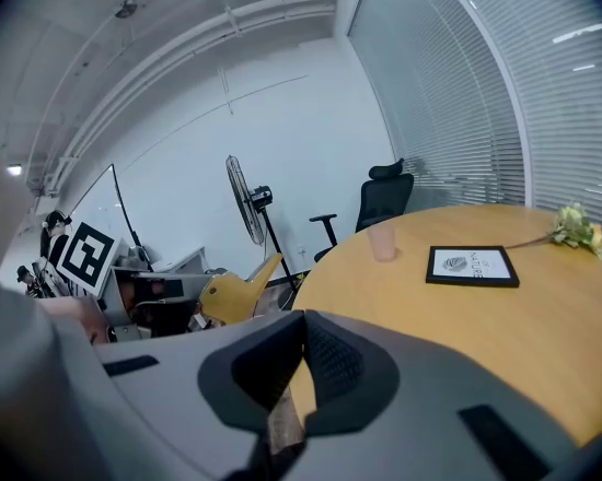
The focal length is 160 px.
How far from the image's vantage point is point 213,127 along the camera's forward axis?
137.1cm

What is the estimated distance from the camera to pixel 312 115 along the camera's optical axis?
132.0 centimetres

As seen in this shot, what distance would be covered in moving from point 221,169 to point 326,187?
108.5 centimetres

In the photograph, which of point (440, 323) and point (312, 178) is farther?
point (312, 178)

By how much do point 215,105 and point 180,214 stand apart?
1.27 metres

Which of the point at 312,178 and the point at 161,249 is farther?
the point at 161,249

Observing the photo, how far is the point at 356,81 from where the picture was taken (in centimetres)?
114.6

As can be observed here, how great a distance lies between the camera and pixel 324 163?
4.795 feet

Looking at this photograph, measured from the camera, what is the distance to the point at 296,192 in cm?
157.4

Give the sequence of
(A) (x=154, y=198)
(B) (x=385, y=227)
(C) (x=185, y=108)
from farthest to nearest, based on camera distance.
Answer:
(A) (x=154, y=198)
(C) (x=185, y=108)
(B) (x=385, y=227)

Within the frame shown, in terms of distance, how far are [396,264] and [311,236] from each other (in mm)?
1327

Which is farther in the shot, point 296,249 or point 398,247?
point 296,249

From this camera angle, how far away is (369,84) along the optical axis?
1.05 metres

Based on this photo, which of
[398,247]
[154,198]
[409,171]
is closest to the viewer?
[398,247]

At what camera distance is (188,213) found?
164.8 centimetres

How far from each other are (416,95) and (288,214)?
1440mm

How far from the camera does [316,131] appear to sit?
136.7 centimetres

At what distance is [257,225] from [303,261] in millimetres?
709

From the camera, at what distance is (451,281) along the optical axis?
0.872 ft

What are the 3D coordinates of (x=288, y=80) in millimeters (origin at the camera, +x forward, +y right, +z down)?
(1218, -130, -1582)

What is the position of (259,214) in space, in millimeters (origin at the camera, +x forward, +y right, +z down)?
(1476, -377, -233)

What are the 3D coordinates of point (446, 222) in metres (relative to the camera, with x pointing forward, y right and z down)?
(0.497, 0.541, -0.059)

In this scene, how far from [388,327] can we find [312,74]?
6.607ft
